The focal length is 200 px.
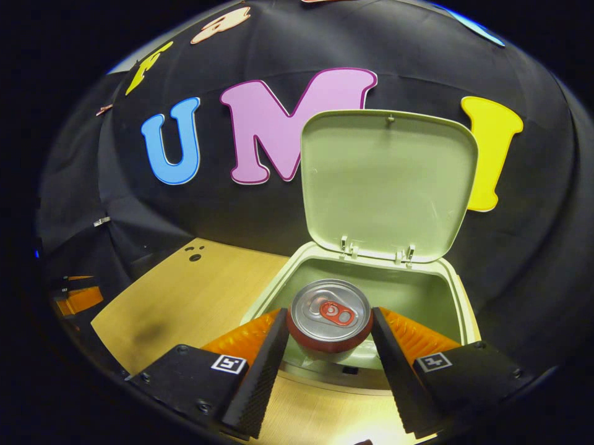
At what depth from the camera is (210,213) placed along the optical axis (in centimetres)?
63.3

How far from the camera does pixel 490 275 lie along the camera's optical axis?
357mm

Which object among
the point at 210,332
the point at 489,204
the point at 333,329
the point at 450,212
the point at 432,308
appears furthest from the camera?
the point at 210,332

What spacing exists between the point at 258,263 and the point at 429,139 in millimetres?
627

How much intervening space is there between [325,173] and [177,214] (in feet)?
2.384

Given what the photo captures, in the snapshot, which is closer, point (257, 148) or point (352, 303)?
point (352, 303)

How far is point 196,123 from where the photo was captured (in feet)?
1.406

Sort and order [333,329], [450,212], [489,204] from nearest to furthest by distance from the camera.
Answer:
[333,329] → [450,212] → [489,204]

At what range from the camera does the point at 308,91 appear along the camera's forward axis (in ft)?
1.006

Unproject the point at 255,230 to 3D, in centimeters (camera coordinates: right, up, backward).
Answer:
(-12.9, -2.6, -60.7)

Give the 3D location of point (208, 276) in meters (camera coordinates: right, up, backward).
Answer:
(-0.304, -0.200, -0.601)

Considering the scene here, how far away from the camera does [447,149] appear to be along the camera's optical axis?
0.140 m

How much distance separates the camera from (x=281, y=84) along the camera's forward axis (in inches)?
12.42

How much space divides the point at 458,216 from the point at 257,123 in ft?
1.386

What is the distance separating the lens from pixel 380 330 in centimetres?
10.4

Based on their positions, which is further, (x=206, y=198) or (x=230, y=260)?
(x=230, y=260)

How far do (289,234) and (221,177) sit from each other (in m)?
0.271

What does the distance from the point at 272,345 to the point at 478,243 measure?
1.717ft

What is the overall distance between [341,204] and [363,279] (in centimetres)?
13.7

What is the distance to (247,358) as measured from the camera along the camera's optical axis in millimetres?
76

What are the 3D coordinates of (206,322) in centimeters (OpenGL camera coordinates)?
(-25.1, -29.0, -41.9)

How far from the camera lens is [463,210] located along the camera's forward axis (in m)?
0.159

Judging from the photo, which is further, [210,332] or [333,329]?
[210,332]
